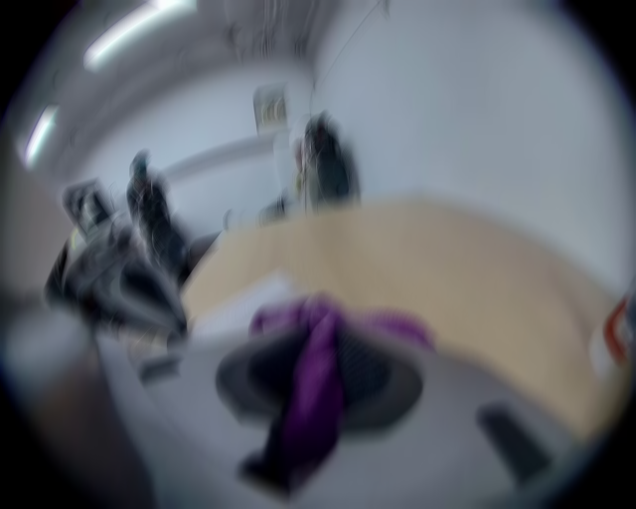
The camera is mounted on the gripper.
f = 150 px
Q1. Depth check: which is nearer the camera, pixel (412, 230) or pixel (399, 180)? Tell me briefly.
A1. Pixel (412, 230) sits closer.

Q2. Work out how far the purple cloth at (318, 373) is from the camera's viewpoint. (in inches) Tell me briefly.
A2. About 3.1 inches.

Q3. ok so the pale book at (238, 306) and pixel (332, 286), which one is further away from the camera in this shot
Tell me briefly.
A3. Pixel (332, 286) is the more distant one.

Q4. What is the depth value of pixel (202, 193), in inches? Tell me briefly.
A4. It's about 85.1 inches away.

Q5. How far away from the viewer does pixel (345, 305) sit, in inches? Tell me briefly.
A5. Estimated at 7.3 inches.

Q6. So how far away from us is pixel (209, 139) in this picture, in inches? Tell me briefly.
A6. Its depth is about 68.1 inches.

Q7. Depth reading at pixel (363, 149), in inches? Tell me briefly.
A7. It's about 48.3 inches away.

